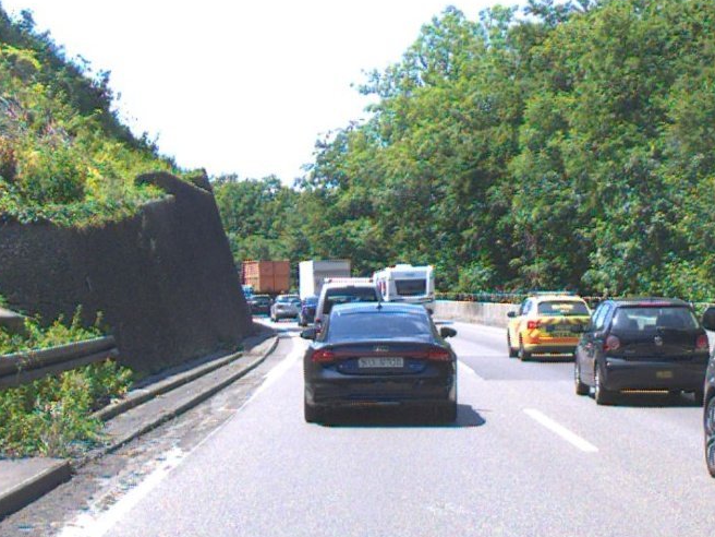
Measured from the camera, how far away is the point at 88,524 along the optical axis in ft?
39.1

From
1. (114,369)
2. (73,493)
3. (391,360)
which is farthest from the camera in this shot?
(114,369)

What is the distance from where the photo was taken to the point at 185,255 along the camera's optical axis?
4346 centimetres

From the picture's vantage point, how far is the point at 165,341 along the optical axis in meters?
33.3

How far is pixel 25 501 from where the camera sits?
1240cm

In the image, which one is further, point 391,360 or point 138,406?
point 138,406

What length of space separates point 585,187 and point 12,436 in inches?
2276

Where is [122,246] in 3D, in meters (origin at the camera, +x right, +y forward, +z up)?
(-4.21, 31.67, 0.39)

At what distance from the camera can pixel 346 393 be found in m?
20.3

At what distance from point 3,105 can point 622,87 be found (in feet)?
104

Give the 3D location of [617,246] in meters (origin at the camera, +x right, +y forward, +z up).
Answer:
(11.27, 76.05, 0.92)

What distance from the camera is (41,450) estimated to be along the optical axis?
15.7 metres

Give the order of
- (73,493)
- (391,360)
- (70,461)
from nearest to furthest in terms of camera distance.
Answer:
(73,493), (70,461), (391,360)

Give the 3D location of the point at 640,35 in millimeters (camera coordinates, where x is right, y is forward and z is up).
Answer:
(11472, 71135, 8961)

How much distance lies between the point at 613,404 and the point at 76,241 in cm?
821

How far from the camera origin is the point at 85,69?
64426mm

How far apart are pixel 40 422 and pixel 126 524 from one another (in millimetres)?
4302

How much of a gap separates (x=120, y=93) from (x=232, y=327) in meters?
15.9

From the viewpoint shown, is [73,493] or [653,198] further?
[653,198]

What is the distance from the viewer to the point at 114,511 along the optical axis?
41.9ft

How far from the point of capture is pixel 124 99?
212ft

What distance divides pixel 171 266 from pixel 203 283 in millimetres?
6486
